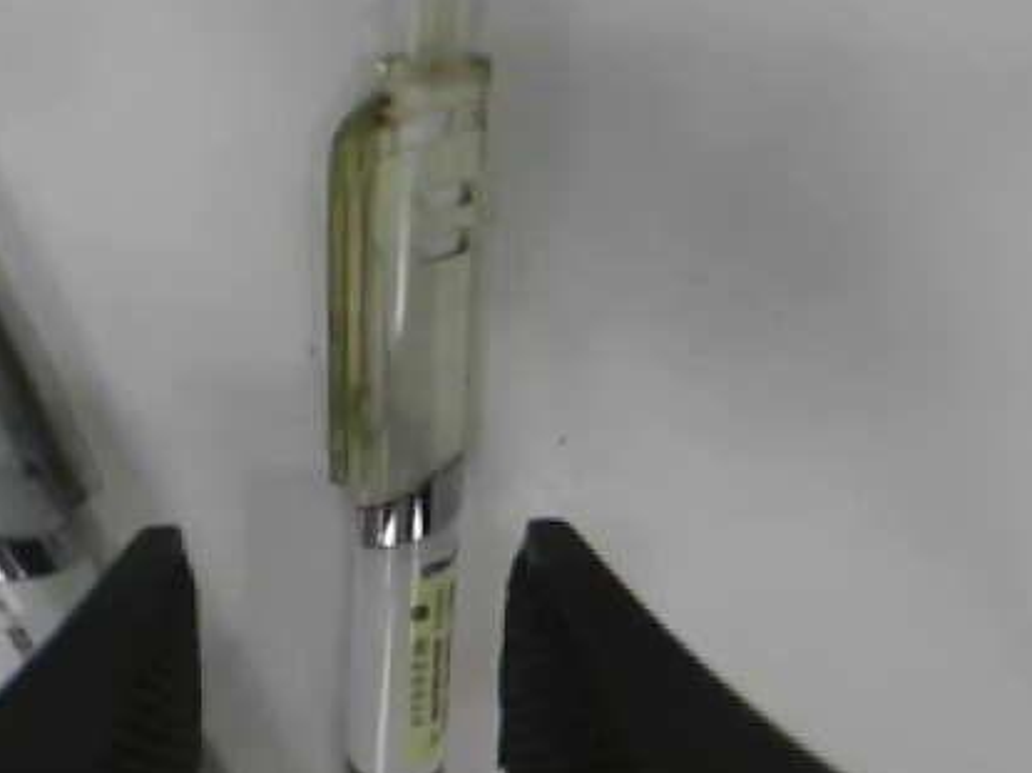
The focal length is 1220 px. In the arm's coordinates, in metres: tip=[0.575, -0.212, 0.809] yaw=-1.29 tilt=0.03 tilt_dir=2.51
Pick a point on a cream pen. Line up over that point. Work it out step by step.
Cream pen: pixel (401, 503)
Spot straight below the gripper: (344, 488)
Gap right in the picture ≈ 0.006 m
Gap up in the picture ≈ -0.002 m
Picture right, in the arm's axes = (cos(yaw), sin(yaw)) = (cos(-1.29), sin(-1.29)) = (0.277, -0.961)
Picture up, in the arm's axes = (-sin(yaw), cos(yaw)) = (0.961, 0.277)
Move = gap right × picture right + gap up × picture up = 0.006 × (0.277, -0.961) + (-0.002) × (0.961, 0.277) = (0.000, -0.006) m
New position = tip + move = (0.575, -0.212) + (0.000, -0.006) = (0.575, -0.218) m
Length of the move = √(0.000² + (-0.006)²) = 0.006 m
Lined up already (within 0.02 m)? 0.006 < 0.02, so yes
